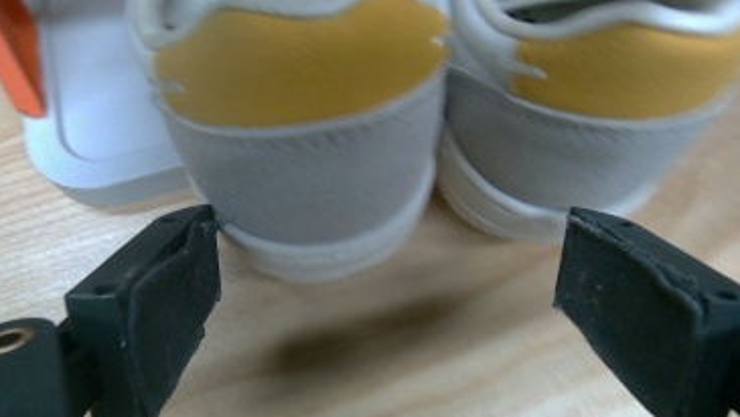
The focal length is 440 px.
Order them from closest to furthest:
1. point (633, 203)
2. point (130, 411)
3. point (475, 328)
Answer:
point (130, 411)
point (633, 203)
point (475, 328)

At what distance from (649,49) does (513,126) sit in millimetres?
26

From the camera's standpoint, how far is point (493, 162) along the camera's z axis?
0.348ft

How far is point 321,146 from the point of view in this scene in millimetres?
80

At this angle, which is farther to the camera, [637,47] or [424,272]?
[424,272]

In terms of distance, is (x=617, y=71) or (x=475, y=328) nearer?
(x=617, y=71)

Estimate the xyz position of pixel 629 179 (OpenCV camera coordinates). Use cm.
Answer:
(5.1, -0.6, 8.9)

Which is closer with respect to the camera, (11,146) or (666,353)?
(666,353)

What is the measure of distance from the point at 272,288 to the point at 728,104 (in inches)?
7.07

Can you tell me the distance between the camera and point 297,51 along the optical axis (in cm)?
6.5

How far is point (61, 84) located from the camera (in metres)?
0.136

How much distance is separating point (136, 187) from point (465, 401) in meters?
0.112

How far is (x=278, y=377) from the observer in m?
0.118

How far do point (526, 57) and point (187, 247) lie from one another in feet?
0.234

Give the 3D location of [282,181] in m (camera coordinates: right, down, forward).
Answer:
(-0.018, -0.006, 0.087)

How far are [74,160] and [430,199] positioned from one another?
0.109 m

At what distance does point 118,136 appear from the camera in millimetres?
132

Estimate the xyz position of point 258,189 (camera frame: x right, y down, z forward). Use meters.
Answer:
(-0.023, -0.004, 0.090)

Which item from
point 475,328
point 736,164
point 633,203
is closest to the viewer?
point 633,203

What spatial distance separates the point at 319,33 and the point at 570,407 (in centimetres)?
11.7

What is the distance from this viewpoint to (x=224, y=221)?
0.301ft

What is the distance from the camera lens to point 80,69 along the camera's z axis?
0.139 meters

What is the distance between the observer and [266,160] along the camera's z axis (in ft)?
0.271
